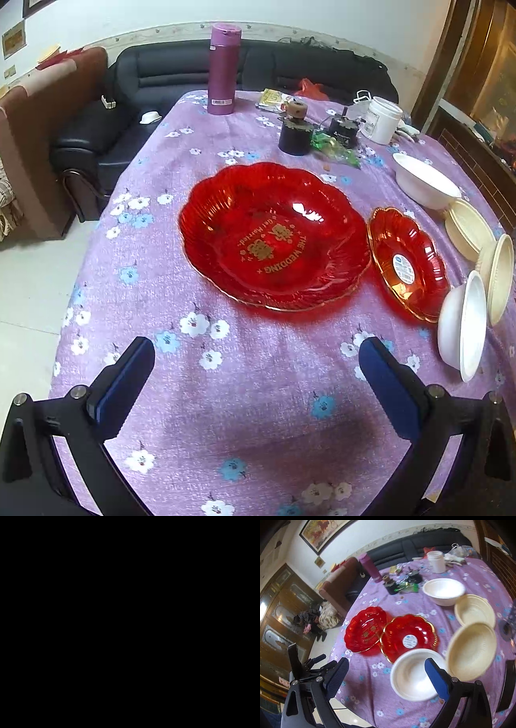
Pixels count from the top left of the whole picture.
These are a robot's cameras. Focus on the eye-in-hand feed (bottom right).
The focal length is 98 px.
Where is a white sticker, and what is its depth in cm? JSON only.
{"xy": [408, 638], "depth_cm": 30.9}
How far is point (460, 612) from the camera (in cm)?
24.6
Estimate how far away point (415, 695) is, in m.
0.195
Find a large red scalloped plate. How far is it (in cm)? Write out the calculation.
Pixel: (365, 629)
Edge pixels: (351, 651), (379, 607)
Apparent size = √((379 − 351)² + (651 − 607)²) = 52 px
True size ≈ 21.1 cm
Distance from the camera = focal length × true size / apparent size = 98 × 21.1 / 52 = 39.8 cm
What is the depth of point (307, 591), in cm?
225.6
